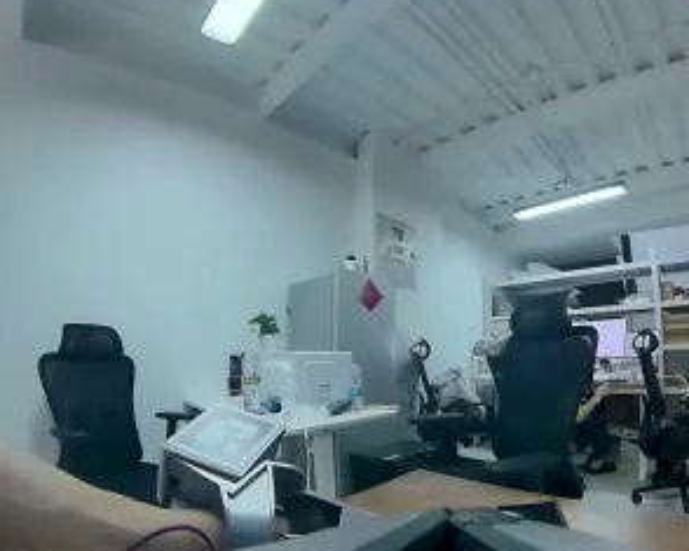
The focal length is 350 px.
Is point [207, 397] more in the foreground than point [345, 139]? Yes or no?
Yes.
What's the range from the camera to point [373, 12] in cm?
170
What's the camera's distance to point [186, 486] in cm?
22
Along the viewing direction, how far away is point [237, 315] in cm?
235
